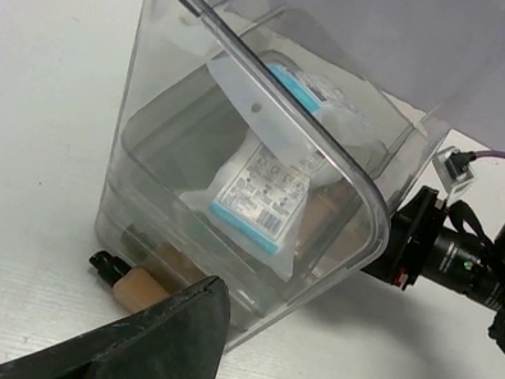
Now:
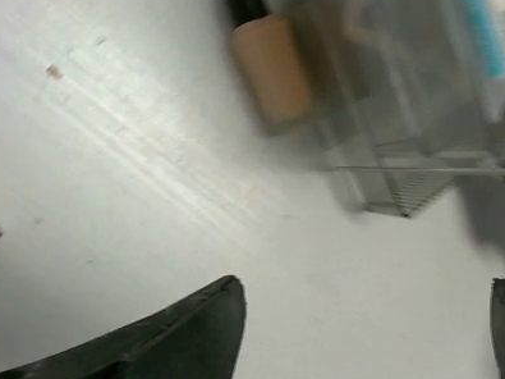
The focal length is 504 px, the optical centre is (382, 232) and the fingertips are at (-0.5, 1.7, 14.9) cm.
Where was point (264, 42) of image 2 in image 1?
[133, 288]
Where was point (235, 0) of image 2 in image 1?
[106, 271]
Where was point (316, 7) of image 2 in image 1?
[157, 254]
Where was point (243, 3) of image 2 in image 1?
[112, 270]
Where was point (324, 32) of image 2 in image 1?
[169, 267]
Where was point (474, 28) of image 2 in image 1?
[246, 234]
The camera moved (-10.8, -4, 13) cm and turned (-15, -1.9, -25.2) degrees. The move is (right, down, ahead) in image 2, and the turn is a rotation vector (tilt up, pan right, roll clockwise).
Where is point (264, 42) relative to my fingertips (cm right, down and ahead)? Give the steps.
Match in image 1: (133, 288)
Lens distortion: small
Corrected for the turn = (133, 288) rotated by (15, 1.9, 25.2) degrees = (174, 49)
Shift in x = 174 - 264 = -90 px
Pixels from centre = 174 - 382 = -208 px
Depth = (focal length · move right - pixels from centre · move ahead) / shift = (504 · (-10.8) - (-208) · 13) / (-90) = (-5443.2 - (-2704)) / (-90) = -2739.2 / (-90) = 30.4 cm
Right of the camera = (x - centre x) · depth / focal length = (264 - 382) · 30.4 / 504 = -7.1 cm
Down from the camera = (y - centre y) · depth / focal length = (42 - 232) · 30.4 / 504 = -11.5 cm
From the fingertips = (right, down, depth) - fingertips = (-7.1, -11.5, 30.4) - (-0.5, 1.7, 14.9) = (-6.6, -13.2, 15.5) cm
Between the fingers? no
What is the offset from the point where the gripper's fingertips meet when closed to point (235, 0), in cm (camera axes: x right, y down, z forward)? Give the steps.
Match in image 1: (106, 271)
Lens distortion: small
Corrected for the turn = (106, 271) rotated by (15, 1.9, 25.2) degrees = (154, 20)
Shift in x = 154 - 235 = -81 px
Pixels from centre = 154 - 382 = -228 px
Depth = (focal length · move right - pixels from centre · move ahead) / shift = (504 · (-10.8) - (-228) · 13) / (-81) = (-5443.2 - (-2964)) / (-81) = -2479.2 / (-81) = 30.6 cm
Right of the camera = (x - centre x) · depth / focal length = (235 - 382) · 30.6 / 504 = -8.9 cm
Down from the camera = (y - centre y) · depth / focal length = (0 - 232) · 30.6 / 504 = -14.1 cm
From the fingertips = (right, down, depth) - fingertips = (-8.9, -14.1, 30.6) - (-0.5, 1.7, 14.9) = (-8.4, -15.8, 15.7) cm
Between the fingers? no
